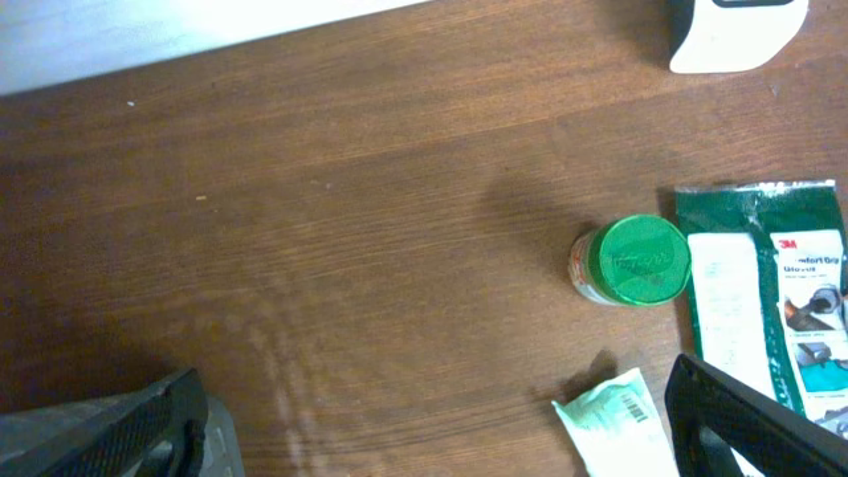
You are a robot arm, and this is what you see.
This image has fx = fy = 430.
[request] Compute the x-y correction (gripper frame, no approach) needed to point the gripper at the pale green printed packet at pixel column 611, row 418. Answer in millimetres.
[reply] right 149 millimetres / down 206 millimetres
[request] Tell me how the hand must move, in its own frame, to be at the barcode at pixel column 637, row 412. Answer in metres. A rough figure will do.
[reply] right 0.17 metres / down 0.20 metres / forward 0.17 metres
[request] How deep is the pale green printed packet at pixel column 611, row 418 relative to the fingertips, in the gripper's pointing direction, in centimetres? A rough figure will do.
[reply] 17 centimetres
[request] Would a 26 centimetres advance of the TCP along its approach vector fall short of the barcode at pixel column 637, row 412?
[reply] nope
